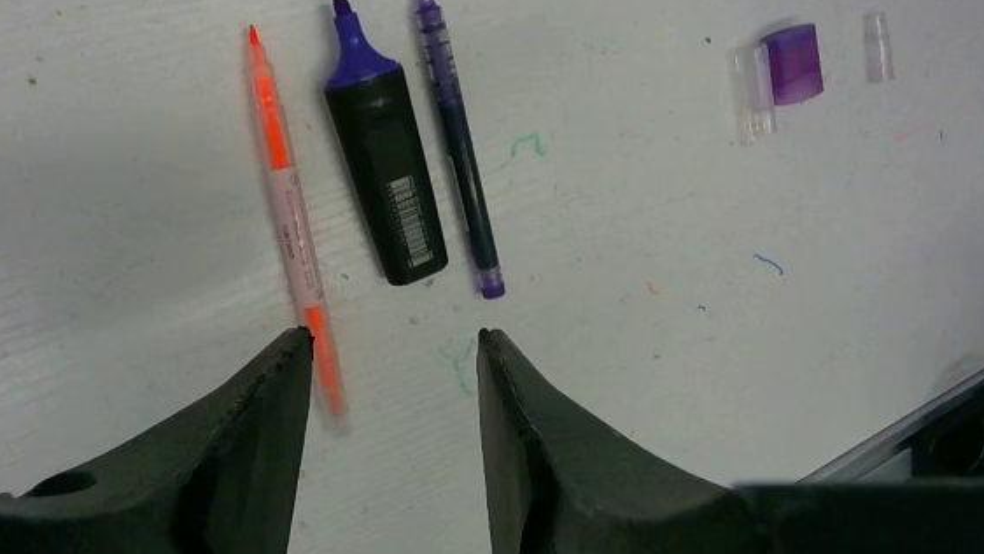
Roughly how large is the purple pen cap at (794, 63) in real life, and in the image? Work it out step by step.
Real size ≈ 3.2 cm
Edge pixels: (787, 29), (802, 100)
Size in pixels = √((802 − 787)² + (100 − 29)²) = 73 px
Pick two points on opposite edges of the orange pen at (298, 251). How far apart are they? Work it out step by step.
Real size ≈ 14.1 cm
Edge pixels: (249, 29), (335, 417)
Size in pixels = √((335 − 249)² + (417 − 29)²) = 397 px
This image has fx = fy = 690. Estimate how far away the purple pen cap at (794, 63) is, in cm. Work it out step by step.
Depth = focal length × real size / size in pixels = 690 × 3.2 / 73 = 30.2 cm
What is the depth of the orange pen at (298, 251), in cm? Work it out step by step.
Depth = focal length × real size / size in pixels = 690 × 14.1 / 397 = 24.5 cm
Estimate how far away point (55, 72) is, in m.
0.198
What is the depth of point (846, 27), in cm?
32.4
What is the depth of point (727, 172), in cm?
31.0
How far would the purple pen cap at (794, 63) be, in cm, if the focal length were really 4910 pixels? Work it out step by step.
Depth = focal length × real size / size in pixels = 4910 × 3.2 / 73 = 215.2 cm
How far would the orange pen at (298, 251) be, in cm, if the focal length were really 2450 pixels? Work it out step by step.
Depth = focal length × real size / size in pixels = 2450 × 14.1 / 397 = 87.0 cm
